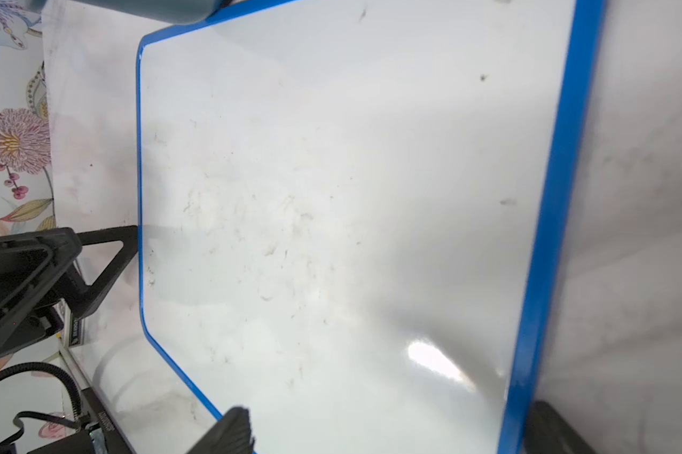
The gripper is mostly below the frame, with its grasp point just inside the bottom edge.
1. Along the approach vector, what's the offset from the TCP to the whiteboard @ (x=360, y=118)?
6.6 centimetres.
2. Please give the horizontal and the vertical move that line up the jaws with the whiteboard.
Left: 1.0 centimetres / up: 6.5 centimetres.
